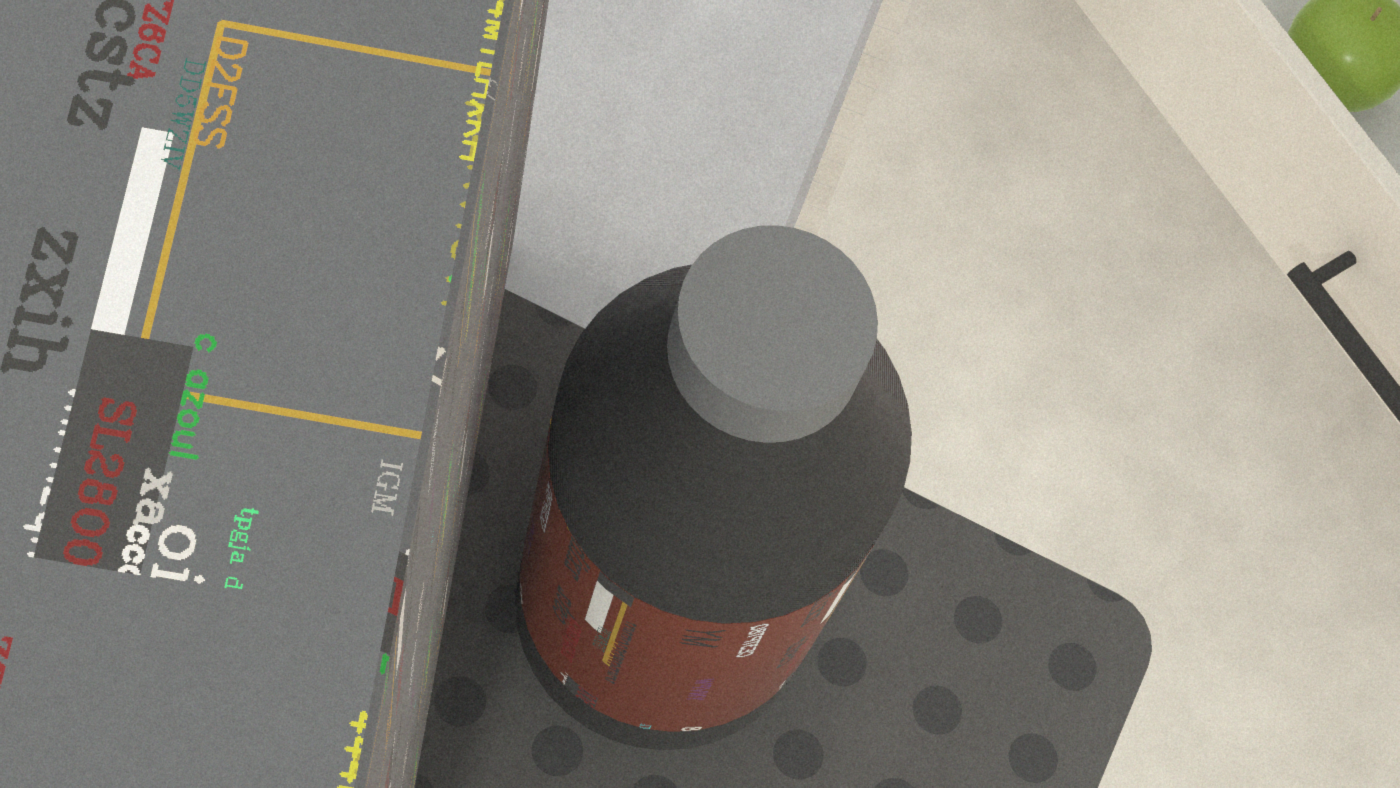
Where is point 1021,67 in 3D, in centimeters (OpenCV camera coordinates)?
(20.1, -20.4, 154.2)

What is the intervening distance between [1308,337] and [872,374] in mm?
1155

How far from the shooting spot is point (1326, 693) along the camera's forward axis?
4.631 ft

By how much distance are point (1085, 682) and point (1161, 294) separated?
1.018m

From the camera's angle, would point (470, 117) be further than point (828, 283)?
No

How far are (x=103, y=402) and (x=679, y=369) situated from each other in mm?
169

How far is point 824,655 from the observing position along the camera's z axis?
0.499 m

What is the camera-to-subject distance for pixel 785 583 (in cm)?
39.5

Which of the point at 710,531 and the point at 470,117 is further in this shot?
the point at 710,531

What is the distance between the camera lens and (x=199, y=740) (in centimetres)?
19.7

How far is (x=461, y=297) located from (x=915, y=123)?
4.291 ft

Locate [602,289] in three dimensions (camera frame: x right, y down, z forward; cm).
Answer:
(-2.1, -2.2, 52.3)

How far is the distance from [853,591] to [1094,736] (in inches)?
2.23

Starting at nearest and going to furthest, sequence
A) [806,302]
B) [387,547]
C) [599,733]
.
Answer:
[387,547], [806,302], [599,733]

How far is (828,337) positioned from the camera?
14.39 inches

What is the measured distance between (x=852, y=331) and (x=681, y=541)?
47 mm

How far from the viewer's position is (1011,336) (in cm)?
147.0

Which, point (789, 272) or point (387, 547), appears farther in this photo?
point (789, 272)

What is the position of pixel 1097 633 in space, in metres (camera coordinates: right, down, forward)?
(0.082, 0.049, 0.508)

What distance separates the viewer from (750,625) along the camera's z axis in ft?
1.345

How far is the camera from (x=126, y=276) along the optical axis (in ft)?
0.693

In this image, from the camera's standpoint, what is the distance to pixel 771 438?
0.370m

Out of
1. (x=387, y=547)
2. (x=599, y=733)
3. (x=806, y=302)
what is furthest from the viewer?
(x=599, y=733)
